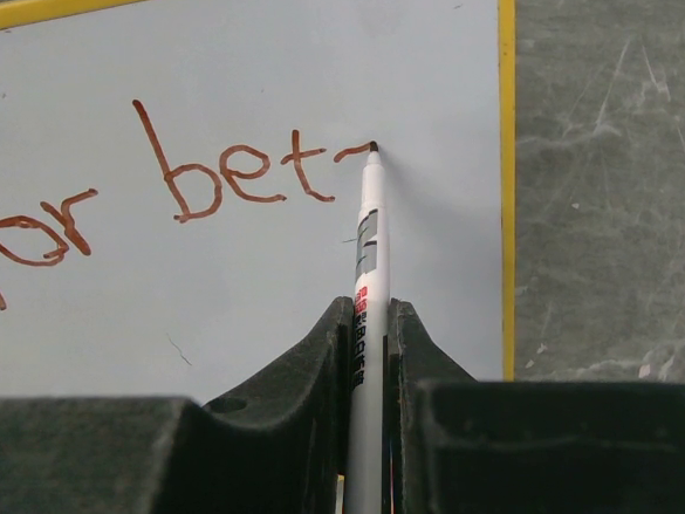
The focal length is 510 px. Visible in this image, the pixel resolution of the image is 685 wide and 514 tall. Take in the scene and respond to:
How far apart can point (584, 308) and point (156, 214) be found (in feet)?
1.00

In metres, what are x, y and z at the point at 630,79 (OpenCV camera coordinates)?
(0.247, -0.153, 0.409)

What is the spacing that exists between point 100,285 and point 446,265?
14.2 centimetres

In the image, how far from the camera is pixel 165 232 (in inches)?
7.72

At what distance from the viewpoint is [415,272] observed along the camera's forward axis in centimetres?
22.7

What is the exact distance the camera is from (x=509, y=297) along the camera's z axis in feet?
0.81

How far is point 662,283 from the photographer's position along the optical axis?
14.37 inches

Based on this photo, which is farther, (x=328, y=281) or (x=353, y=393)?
(x=328, y=281)

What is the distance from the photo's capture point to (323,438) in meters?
0.09

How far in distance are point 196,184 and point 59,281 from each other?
0.07 m

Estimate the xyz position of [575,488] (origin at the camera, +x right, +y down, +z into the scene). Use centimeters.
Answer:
(1.4, 1.4, 2.9)

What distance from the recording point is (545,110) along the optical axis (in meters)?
0.40

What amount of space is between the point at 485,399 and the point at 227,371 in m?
0.22

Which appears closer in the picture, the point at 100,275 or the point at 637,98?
the point at 100,275

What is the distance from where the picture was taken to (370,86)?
17.5 centimetres

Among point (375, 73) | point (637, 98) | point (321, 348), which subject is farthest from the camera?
point (637, 98)

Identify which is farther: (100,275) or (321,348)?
(100,275)

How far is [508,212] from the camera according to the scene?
0.21m

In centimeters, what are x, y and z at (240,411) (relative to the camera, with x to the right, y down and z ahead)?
(-1.4, 2.2, 7.5)

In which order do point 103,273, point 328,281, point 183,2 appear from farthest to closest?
point 328,281 > point 103,273 > point 183,2

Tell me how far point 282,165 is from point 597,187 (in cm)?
30.0

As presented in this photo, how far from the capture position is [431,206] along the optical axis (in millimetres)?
208

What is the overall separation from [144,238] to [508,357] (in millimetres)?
193
